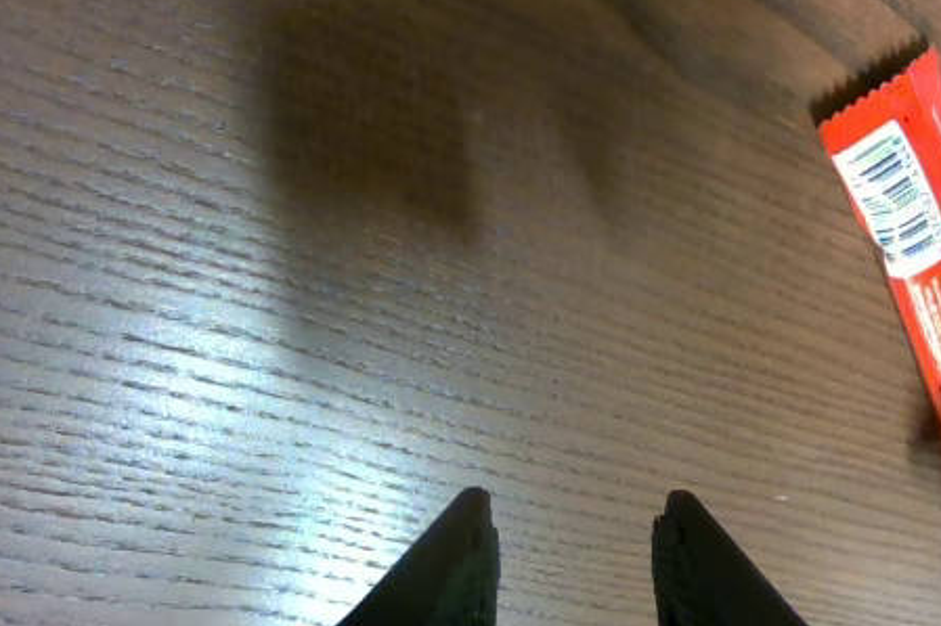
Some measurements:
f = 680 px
Q: gripper to the barcode seen at (879,166): go left or go right?
A: Right.
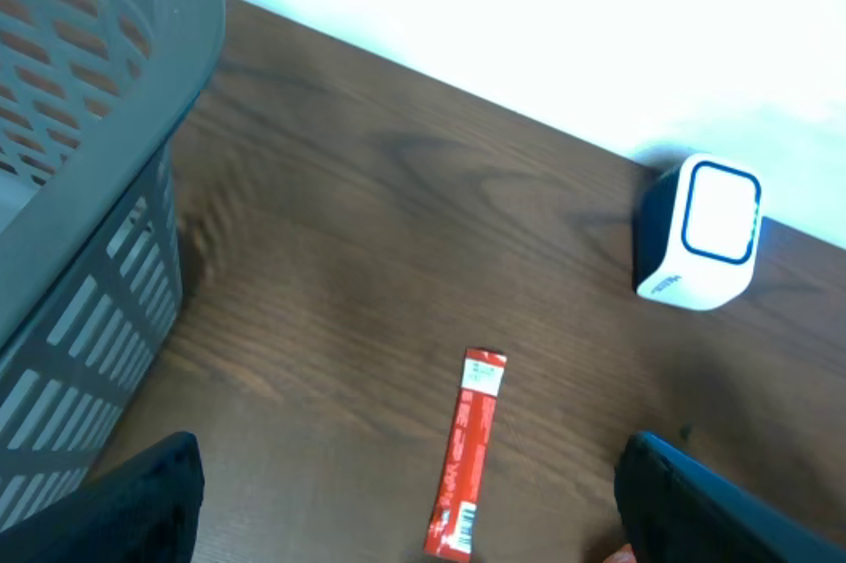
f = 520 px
Q: gripper to the red packet seen at (448,538): go left or go right?
A: Right.
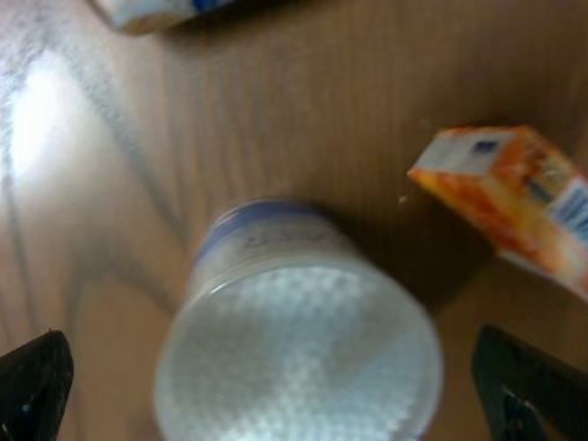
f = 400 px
Q: gripper to the barcode seen at (580,216): go left or go right?
A: Right.
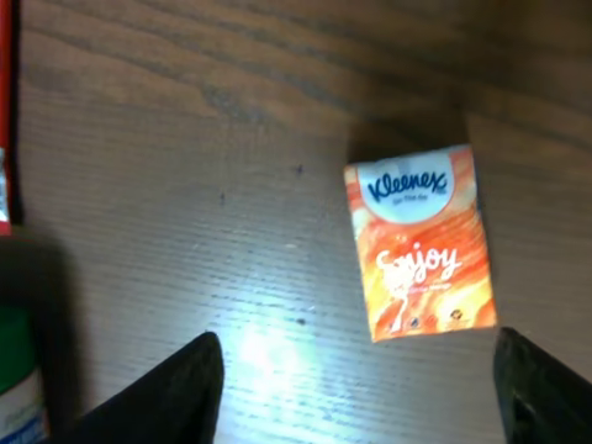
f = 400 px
Q: gripper to the orange packet seen at (411,191): go left or go right?
A: Right.
